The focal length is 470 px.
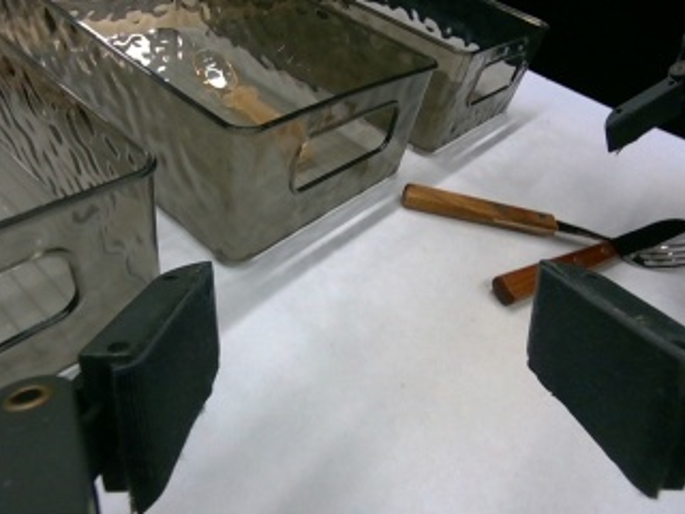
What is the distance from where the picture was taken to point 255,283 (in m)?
0.22

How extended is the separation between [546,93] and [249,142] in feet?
1.37

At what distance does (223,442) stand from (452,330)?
0.12 meters

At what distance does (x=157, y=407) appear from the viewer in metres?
0.07

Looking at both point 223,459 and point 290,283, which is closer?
point 223,459

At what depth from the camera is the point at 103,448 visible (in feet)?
0.22

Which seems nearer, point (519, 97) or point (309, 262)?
point (309, 262)

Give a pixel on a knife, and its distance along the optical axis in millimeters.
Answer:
(478,210), 289 millimeters

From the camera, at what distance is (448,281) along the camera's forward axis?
254 millimetres

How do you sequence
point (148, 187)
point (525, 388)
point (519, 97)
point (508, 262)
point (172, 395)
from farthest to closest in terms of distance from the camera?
point (519, 97) > point (508, 262) > point (525, 388) > point (148, 187) > point (172, 395)

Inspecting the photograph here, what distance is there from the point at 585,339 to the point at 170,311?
0.07 meters

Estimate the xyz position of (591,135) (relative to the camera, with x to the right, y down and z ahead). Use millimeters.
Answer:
(232, -113, 433)

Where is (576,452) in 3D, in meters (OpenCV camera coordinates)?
(0.099, 0.082, 0.195)

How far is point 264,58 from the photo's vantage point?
0.36 metres

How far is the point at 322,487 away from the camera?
16.4 cm

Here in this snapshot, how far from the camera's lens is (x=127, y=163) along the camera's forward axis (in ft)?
0.54

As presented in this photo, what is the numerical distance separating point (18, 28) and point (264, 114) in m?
0.15

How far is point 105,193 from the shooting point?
0.14 meters
